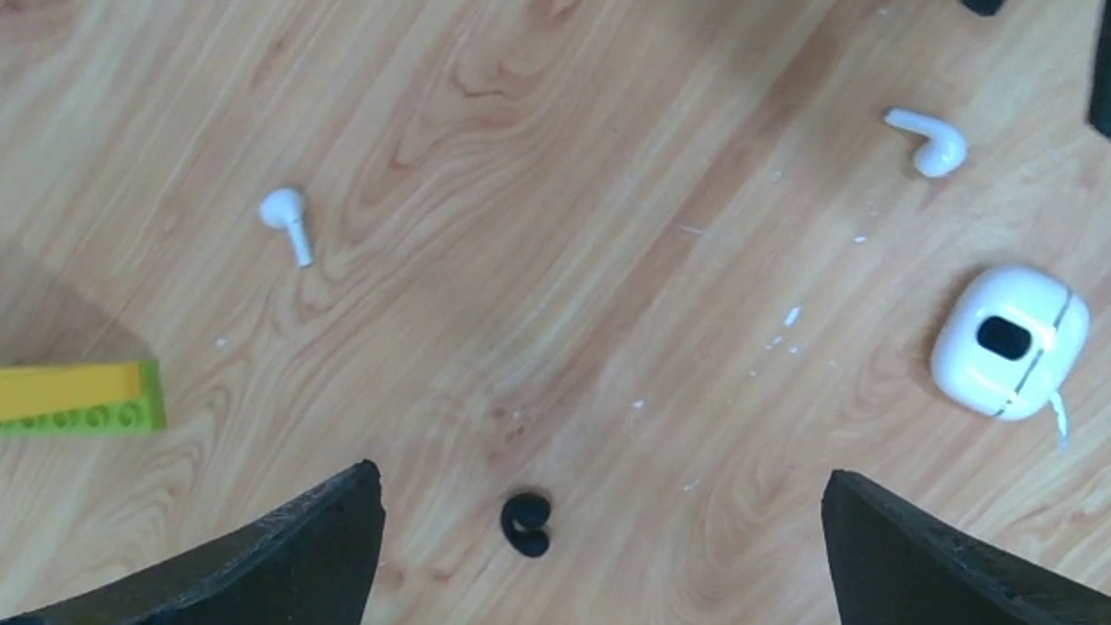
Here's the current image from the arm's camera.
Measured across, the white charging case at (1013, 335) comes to 45 mm.
